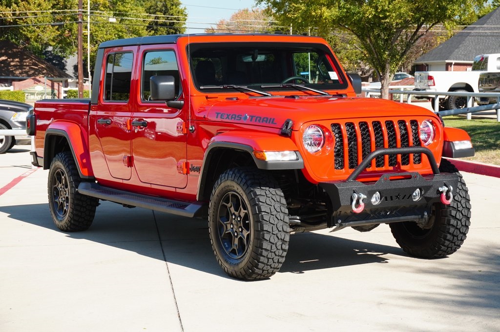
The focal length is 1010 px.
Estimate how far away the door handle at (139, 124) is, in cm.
861.4
